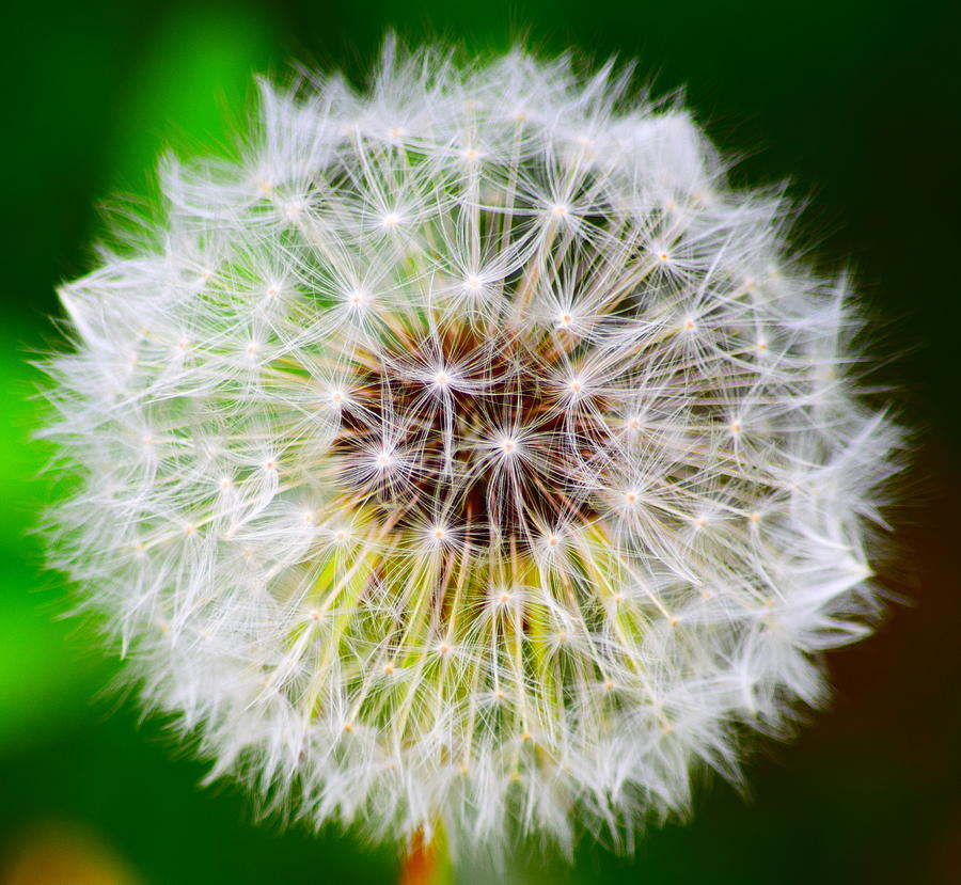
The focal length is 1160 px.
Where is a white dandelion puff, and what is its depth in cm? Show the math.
Pixel: (469, 454)
Edges: (52, 358), (866, 563)
Span in pixels = √((866 - 52)² + (563 - 358)²) = 839 px
True span ≈ 4.5 cm
Distance from the camera = focal length × true span / span in pixels = 1160 × 4.5 / 839 = 6.2 cm
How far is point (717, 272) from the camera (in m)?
0.063
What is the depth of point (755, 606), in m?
0.063
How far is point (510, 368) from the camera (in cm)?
6.0
